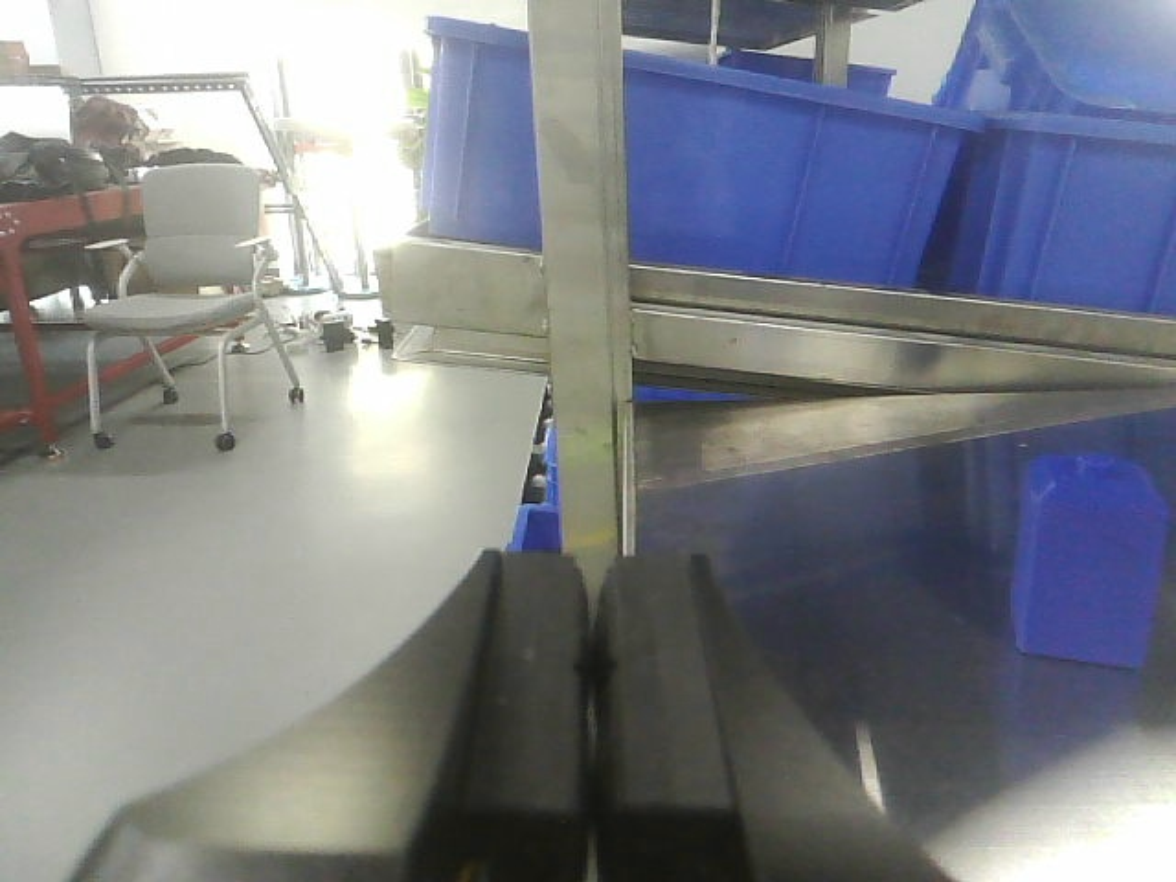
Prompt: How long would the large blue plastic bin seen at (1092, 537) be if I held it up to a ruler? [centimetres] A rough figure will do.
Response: Roughly 8 cm.

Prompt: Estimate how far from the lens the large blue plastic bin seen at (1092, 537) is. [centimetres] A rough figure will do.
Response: Roughly 35 cm.

